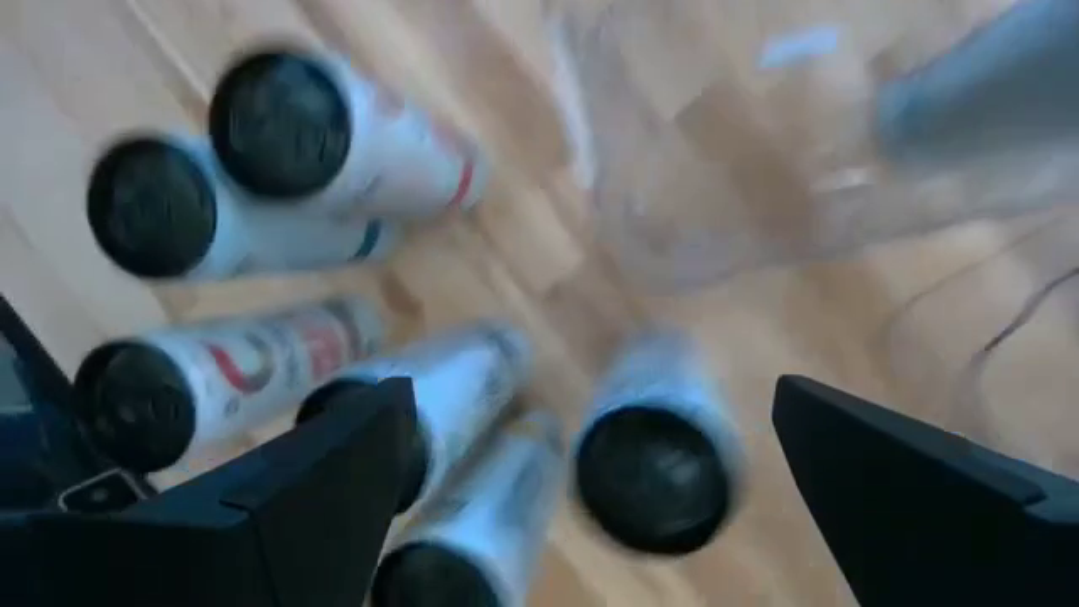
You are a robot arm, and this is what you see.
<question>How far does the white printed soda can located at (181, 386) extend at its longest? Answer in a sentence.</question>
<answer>At full length, the white printed soda can located at (181, 386) measures close to 14.7 cm.</answer>
